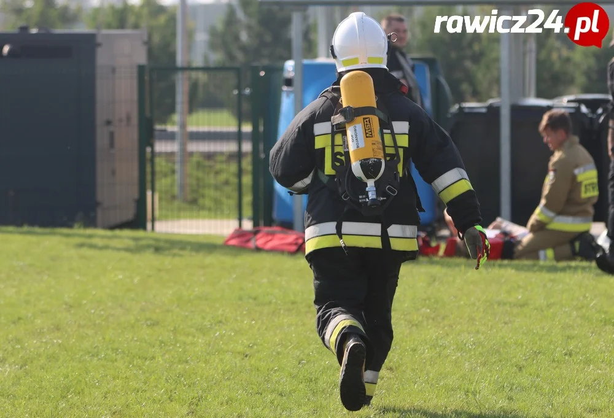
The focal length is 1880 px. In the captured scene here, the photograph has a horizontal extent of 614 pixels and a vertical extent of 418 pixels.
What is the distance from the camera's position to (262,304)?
14.5 metres

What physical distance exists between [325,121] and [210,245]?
12154 millimetres

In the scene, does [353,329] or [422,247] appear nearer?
[353,329]

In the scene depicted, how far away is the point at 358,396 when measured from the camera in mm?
8141

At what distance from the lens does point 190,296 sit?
49.8ft

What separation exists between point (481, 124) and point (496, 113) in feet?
0.88

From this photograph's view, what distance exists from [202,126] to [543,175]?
27.9ft

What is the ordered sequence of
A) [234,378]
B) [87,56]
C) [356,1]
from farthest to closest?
[87,56] > [356,1] > [234,378]

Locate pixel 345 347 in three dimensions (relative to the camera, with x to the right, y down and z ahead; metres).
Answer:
(0.17, 0.61, 8.26)

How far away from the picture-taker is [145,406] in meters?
9.50

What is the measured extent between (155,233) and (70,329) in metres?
10.9

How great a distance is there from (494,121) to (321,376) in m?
14.0

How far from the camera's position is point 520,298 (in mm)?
14367

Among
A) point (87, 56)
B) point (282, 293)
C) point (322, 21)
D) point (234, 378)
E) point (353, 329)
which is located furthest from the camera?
point (322, 21)

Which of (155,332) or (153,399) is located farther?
(155,332)

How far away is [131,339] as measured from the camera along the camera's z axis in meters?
12.3

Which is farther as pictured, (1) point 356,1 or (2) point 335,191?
(1) point 356,1

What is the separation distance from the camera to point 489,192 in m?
24.2

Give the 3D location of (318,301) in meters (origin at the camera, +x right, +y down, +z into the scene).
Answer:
(0.06, 0.45, 9.12)

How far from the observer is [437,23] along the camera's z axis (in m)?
19.5

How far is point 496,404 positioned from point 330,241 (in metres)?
1.22

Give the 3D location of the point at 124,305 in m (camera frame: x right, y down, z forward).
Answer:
(-1.42, 0.76, 14.67)

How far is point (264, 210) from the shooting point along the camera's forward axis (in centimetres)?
2487
